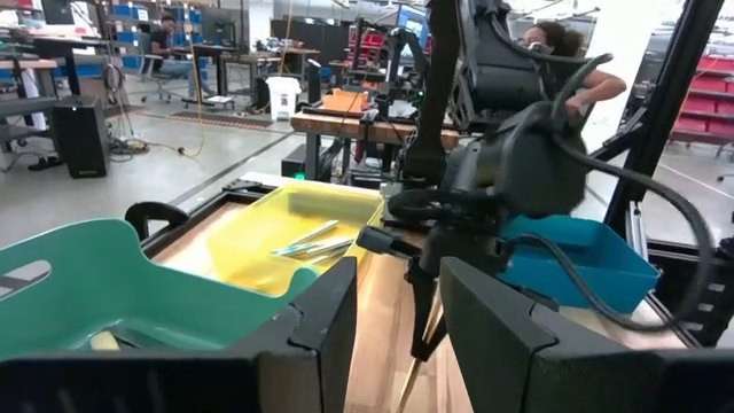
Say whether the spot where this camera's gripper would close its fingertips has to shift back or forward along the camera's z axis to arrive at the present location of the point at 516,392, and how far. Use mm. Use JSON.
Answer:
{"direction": "back", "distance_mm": 45}

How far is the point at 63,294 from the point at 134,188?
2.868 meters

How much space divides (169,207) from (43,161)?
3.431m

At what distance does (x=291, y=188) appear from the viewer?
71.2cm

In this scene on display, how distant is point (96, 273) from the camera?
378 mm

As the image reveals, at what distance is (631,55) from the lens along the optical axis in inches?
143.59

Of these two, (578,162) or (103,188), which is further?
(103,188)

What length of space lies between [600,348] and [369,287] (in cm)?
47.1

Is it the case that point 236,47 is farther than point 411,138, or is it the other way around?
point 236,47

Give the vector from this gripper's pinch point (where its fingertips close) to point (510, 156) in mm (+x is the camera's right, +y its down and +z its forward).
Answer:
(81, -53, 130)

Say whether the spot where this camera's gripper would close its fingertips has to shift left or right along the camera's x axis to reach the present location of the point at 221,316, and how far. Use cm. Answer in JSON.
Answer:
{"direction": "left", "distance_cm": 15.7}

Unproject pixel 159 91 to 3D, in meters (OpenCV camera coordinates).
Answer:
(-2.984, -1.682, 5.245)

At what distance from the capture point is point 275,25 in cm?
493.1

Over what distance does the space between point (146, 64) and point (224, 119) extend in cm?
138.3

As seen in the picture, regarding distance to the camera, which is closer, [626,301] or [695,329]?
[626,301]

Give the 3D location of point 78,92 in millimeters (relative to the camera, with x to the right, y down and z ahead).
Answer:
(-2800, -1126, 3533)

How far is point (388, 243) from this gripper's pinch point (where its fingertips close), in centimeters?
23.3

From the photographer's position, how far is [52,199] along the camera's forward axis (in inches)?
98.91

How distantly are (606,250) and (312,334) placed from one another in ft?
2.214

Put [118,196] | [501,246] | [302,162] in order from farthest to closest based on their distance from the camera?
[118,196] > [302,162] > [501,246]

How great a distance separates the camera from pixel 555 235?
0.662m

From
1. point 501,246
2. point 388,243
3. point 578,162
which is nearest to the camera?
point 578,162

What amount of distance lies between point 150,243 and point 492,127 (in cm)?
48.9

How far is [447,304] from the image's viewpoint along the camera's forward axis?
98mm

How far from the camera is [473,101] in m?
0.316

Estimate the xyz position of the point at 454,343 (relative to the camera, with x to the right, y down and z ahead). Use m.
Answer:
(0.021, 0.034, 0.093)

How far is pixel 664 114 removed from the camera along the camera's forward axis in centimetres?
57.3
